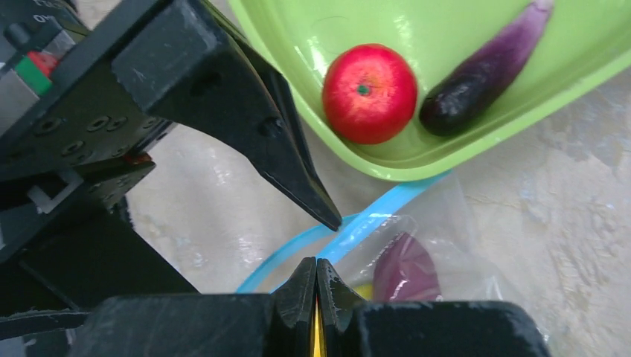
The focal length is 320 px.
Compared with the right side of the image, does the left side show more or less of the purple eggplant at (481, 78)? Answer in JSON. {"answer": "less"}
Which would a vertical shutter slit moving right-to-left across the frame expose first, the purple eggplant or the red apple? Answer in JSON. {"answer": "the purple eggplant"}
